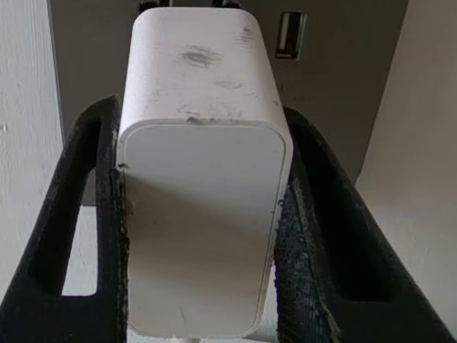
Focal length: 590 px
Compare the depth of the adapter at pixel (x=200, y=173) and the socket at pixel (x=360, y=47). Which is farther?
The socket.

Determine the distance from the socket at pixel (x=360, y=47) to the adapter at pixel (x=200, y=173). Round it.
Approx. 6 cm.

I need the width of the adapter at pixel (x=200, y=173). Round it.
Approx. 3 cm.

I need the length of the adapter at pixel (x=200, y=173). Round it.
Approx. 7 cm.

